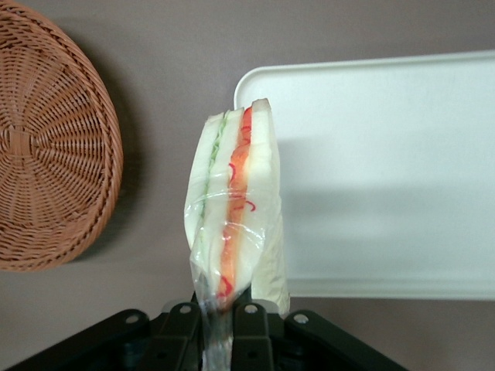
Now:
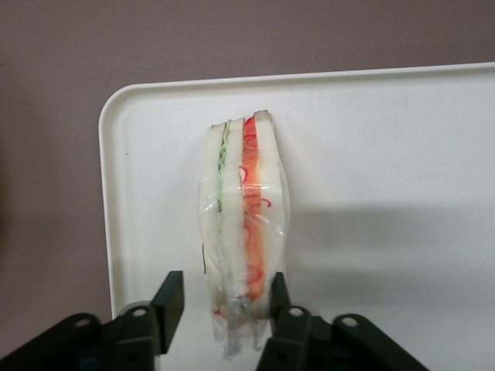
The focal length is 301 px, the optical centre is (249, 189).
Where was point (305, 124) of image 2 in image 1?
[382, 95]
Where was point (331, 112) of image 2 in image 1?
[402, 86]
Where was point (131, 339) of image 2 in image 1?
on the gripper
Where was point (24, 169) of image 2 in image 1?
[167, 132]
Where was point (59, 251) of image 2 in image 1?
hidden
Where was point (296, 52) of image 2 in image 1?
[378, 43]
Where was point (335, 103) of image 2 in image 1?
[405, 79]
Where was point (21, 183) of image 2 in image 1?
[165, 143]
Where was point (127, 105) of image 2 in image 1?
[251, 82]
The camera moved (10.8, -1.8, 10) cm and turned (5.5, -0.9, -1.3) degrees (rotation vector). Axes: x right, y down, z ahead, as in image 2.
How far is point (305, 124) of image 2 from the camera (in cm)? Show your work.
In image 1: (382, 95)
Lens distortion: small
With the camera's turn undone = (382, 95) rotated by (-5.5, 0.9, 1.3) degrees = (386, 128)
Shift in x = 386 - 305 = 81 px
Pixels from centre = 386 - 249 = 137 px
Depth = (focal length × move right - pixels from centre × move ahead) / shift = (301 × 10.8 - 137 × 10) / 81 = (3250.8 - 1370) / 81 = 1880.8 / 81 = 23.2 cm
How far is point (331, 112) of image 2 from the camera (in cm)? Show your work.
In image 1: (402, 86)
Lens distortion: small
With the camera's turn undone = (402, 86) rotated by (-5.5, 0.9, 1.3) degrees = (406, 120)
Shift in x = 406 - 331 = 75 px
Pixels from centre = 406 - 249 = 157 px
Depth = (focal length × move right - pixels from centre × move ahead) / shift = (301 × 10.8 - 157 × 10) / 75 = (3250.8 - 1570) / 75 = 1680.8 / 75 = 22.4 cm
